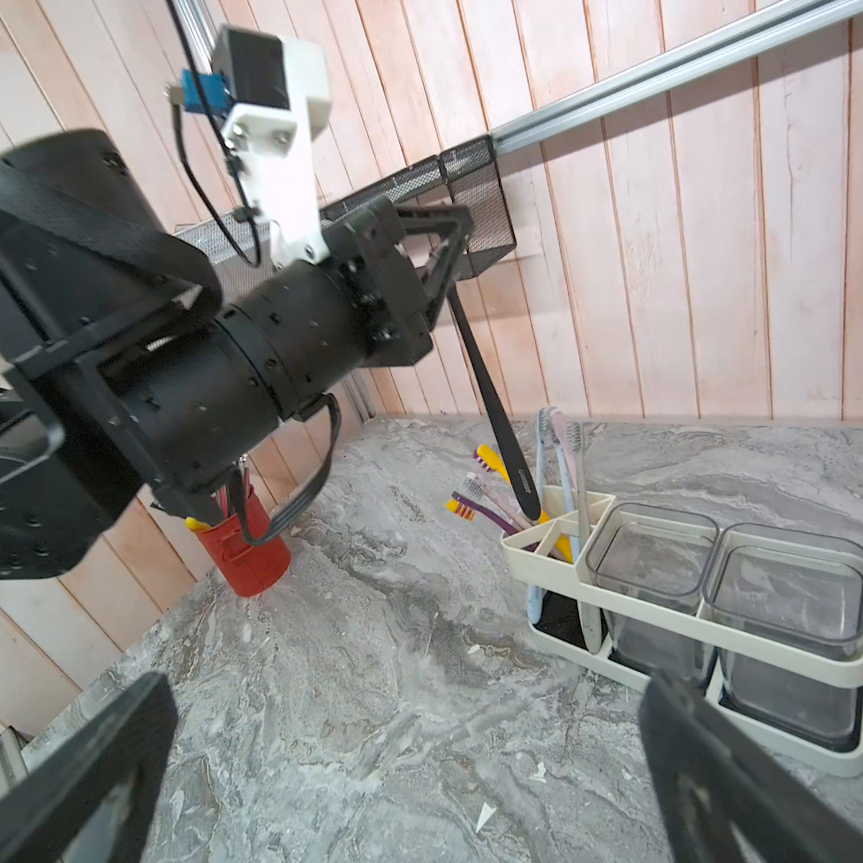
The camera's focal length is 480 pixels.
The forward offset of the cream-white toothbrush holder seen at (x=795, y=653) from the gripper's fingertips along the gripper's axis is 5 inches.
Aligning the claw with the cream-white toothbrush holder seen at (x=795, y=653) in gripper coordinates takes 8 inches to the right and 5 inches down.
